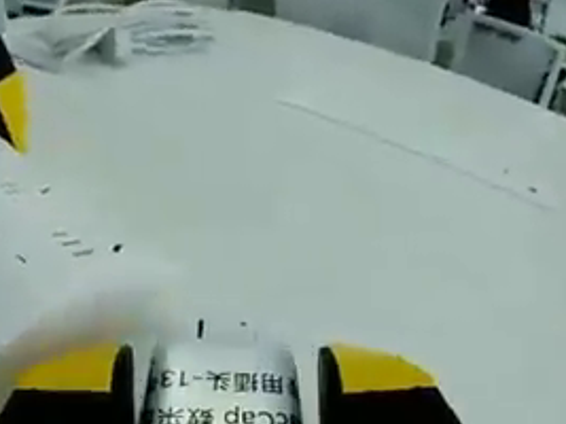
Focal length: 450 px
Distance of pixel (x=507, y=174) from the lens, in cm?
Depth: 37.4 centimeters.
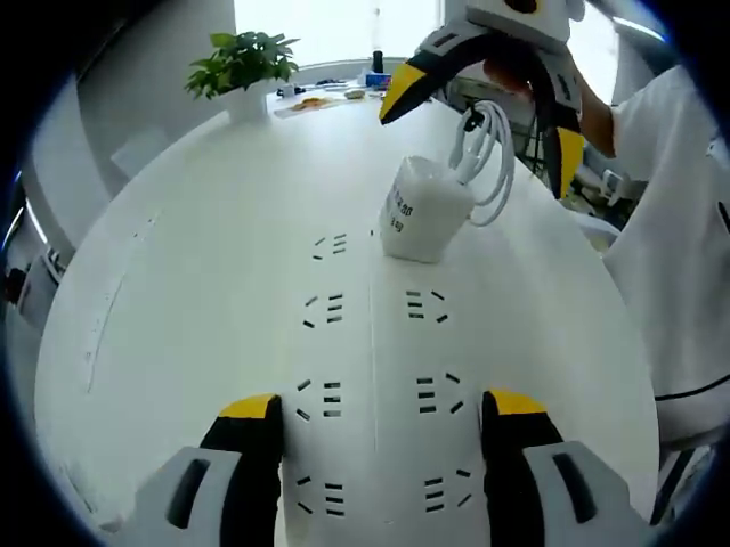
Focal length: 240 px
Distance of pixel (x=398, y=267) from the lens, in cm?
Depth: 13.4 centimeters.
